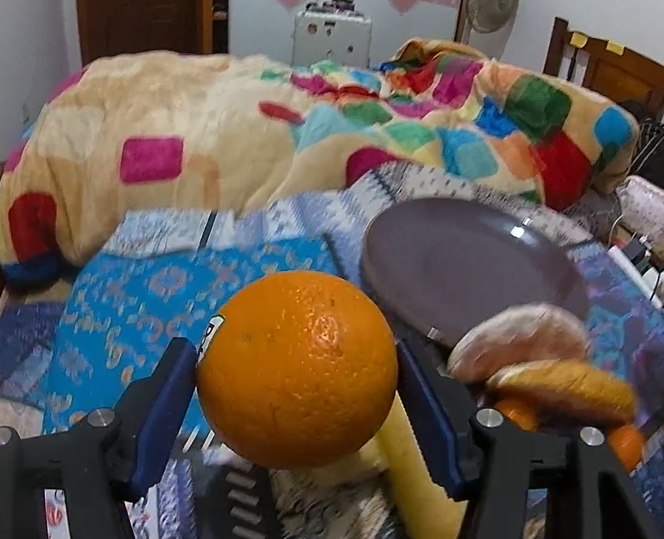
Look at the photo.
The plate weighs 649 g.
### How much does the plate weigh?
649 g

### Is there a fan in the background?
Yes, at the top right.

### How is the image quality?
The photo is somewhat soft and grainy, with fairly dim indoor lighting.

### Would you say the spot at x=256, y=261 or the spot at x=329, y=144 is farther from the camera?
The spot at x=329, y=144.

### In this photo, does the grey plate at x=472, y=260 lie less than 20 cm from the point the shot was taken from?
No.

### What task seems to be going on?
The gripper seems to be picking up an orange, perhaps to put it on the plate.

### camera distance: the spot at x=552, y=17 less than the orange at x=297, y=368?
No.

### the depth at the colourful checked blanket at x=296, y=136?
53.6 cm.

